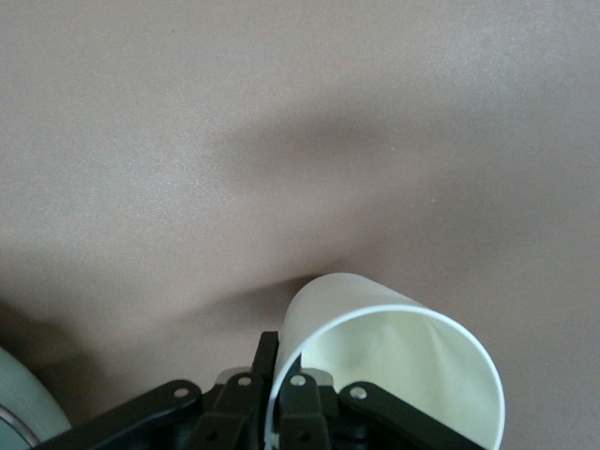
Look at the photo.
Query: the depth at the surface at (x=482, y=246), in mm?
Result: roughly 204 mm
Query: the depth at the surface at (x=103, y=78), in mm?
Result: roughly 175 mm
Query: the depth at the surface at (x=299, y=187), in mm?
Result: roughly 191 mm
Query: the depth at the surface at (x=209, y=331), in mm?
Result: roughly 205 mm
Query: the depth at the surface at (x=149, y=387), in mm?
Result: roughly 210 mm
